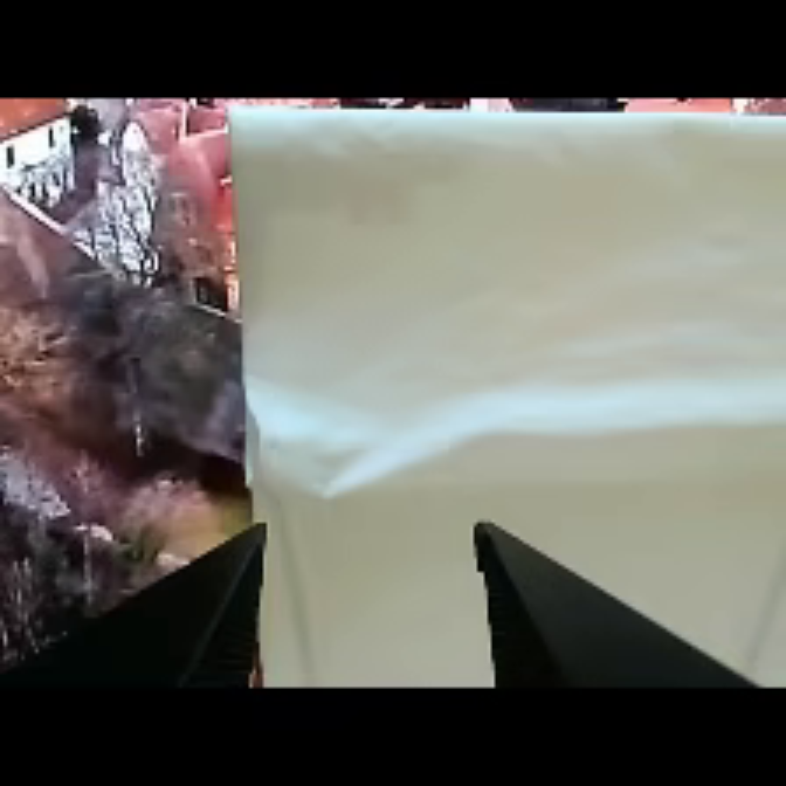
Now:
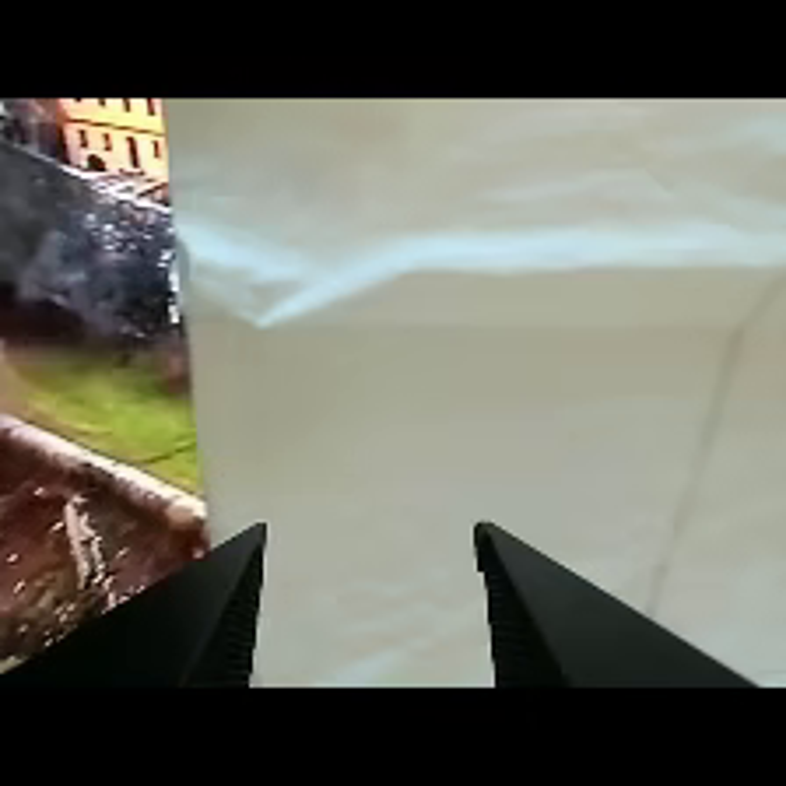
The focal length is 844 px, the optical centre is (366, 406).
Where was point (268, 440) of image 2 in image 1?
[334, 609]
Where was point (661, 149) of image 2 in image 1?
[745, 296]
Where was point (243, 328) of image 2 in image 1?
[309, 497]
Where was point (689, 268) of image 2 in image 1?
[776, 420]
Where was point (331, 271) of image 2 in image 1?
[398, 437]
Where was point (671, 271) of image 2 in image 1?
[757, 424]
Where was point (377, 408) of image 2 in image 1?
[446, 575]
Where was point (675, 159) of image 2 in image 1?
[761, 307]
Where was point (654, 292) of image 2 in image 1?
[738, 447]
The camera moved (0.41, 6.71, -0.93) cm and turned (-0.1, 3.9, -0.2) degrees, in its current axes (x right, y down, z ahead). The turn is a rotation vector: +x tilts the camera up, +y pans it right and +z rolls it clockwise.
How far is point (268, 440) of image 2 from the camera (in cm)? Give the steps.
Match in image 1: (334, 609)
Lens distortion: small
With the camera's turn undone = (334, 609) rotated by (0.1, -3.9, 0.2) degrees = (276, 608)
Disparity in y = 608 - 440 = 168 px
Pixels from centre = 608 - 406 = 202 px
Depth = (focal length * move down - pixels from centre * move ahead) / disparity = (844 * 6.71 - 202 * (-0.93)) / 168 = (5663.24 - (-187.86)) / 168 = 5851.1 / 168 = 34.8 cm
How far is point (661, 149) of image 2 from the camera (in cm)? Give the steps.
Match in image 1: (745, 296)
Lens distortion: small
With the camera's turn undone = (745, 296) rotated by (0.1, -3.9, 0.2) degrees = (678, 299)
Disparity in y = 299 - 149 = 150 px
Pixels from centre = 299 - 406 = -107 px
Depth = (focal length * move down - pixels from centre * move ahead) / disparity = (844 * 6.71 - (-107) * (-0.93)) / 150 = (5663.24 - 99.51) / 150 = 5563.73 / 150 = 37.1 cm
